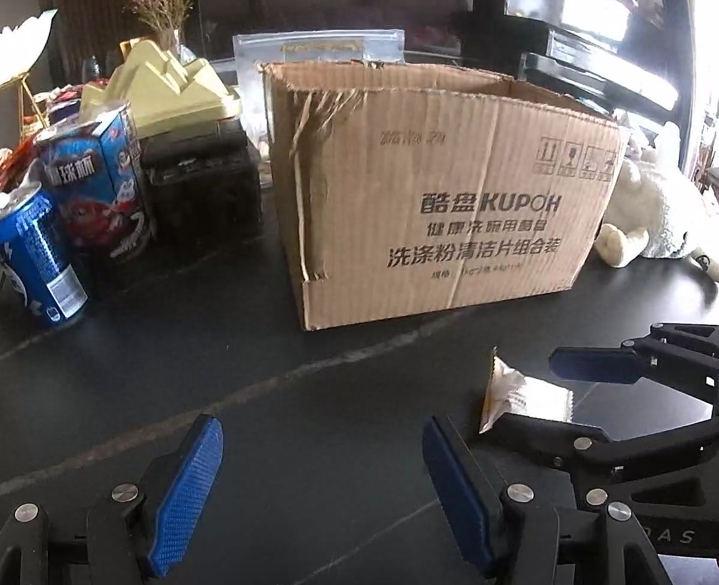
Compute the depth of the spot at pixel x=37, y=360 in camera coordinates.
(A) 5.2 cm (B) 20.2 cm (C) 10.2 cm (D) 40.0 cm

B

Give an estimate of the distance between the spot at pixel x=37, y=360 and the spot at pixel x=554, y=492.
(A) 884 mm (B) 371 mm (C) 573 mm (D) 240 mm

B

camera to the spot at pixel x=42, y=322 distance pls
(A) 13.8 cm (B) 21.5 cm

B

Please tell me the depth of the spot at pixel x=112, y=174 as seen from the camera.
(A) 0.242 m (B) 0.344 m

A

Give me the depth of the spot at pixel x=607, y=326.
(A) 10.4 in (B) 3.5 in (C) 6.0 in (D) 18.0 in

A

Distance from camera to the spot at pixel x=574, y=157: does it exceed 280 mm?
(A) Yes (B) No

B

